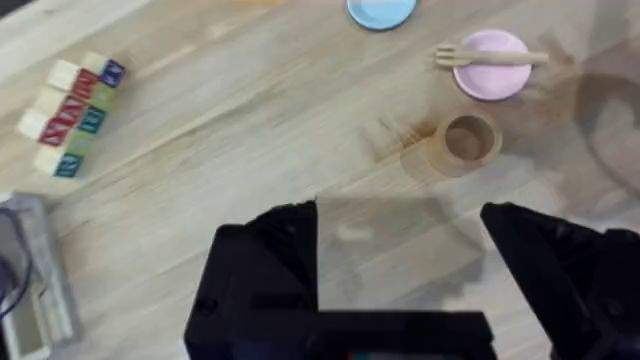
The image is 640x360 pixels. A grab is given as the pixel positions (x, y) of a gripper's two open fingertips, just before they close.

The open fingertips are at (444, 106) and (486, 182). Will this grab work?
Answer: Yes

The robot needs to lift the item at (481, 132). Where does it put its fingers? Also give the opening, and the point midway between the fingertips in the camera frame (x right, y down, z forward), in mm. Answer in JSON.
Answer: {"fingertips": [[432, 118], [489, 175]], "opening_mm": 79, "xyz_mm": [145, -38, 368]}

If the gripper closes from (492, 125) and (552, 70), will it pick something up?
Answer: No

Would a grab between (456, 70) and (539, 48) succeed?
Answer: No

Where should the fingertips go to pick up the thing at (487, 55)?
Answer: [[460, 39], [510, 103]]

